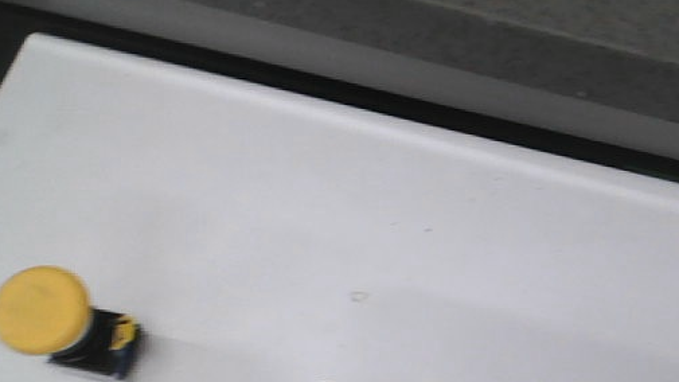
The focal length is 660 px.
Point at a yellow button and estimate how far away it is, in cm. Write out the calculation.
Position in the image: (41, 311)
Edge pixels: (41, 266), (41, 353)
Span in pixels = 353 − 266 = 87 px
Actual span ≈ 3.6 cm
Distance from the camera = focal length × actual span ÷ span in pixels = 660 × 3.6 ÷ 87 = 27.3 cm
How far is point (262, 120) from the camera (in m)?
0.39
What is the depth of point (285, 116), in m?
0.39
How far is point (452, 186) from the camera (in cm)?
38.1
